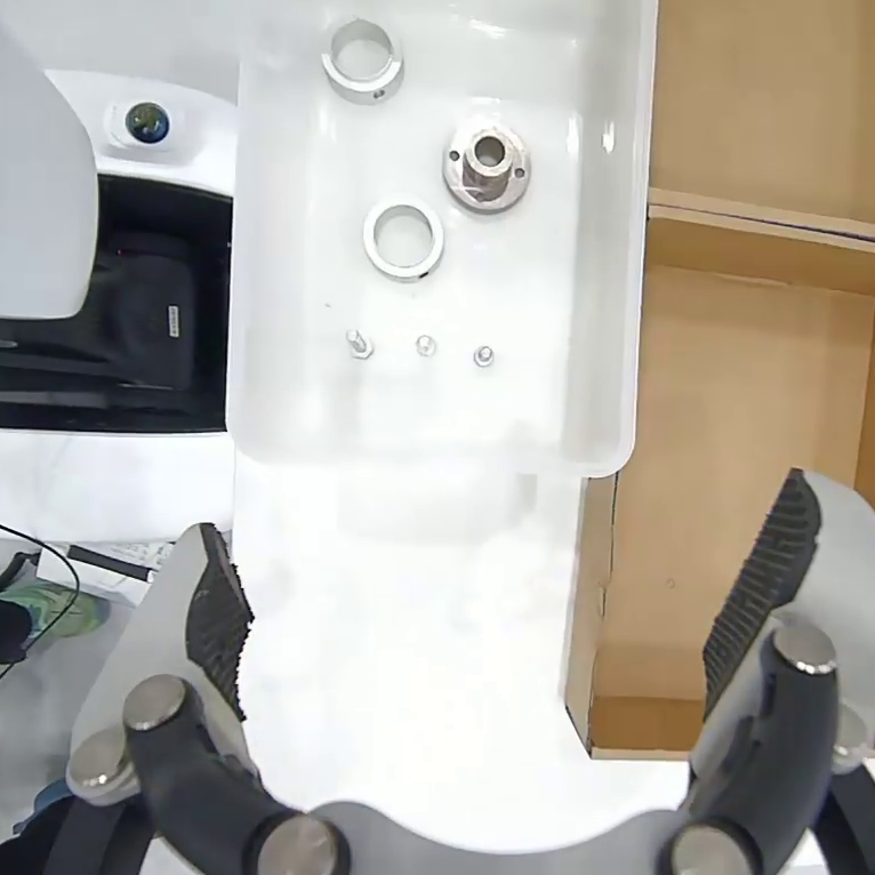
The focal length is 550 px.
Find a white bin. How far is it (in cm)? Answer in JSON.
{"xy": [520, 18], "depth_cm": 34.0}
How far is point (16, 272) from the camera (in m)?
0.310
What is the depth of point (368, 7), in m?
0.331
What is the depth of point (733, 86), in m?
0.356
